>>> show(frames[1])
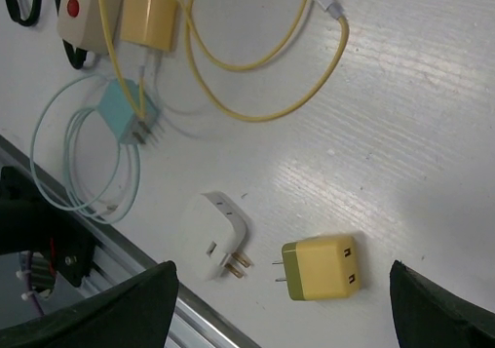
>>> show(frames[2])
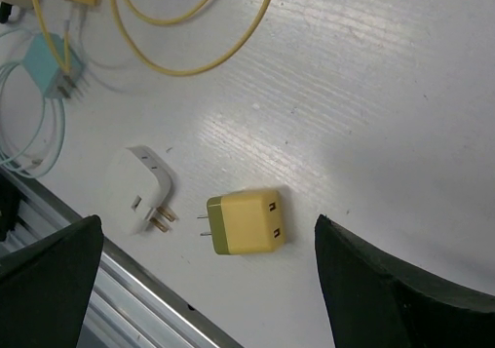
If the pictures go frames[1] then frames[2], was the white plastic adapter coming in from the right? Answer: yes
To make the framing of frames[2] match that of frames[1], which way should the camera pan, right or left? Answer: left
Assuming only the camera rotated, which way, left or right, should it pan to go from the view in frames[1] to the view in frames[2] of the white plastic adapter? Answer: right
